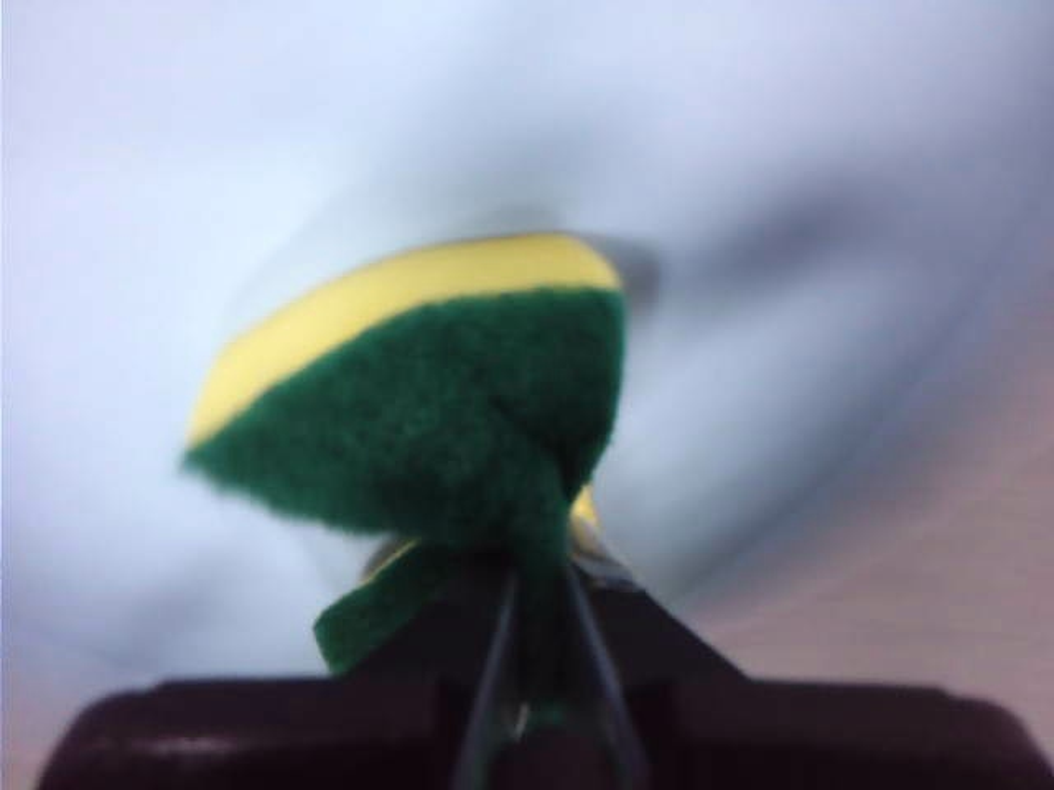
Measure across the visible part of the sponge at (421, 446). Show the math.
Actual size ≈ 7.8 cm
Endpoints: (257, 500), (617, 382)
Apparent size = sqrt((617 - 257)^2 + (500 - 382)^2) = 379 px
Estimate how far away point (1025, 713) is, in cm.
23.4
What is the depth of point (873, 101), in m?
0.14
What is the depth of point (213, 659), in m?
0.17
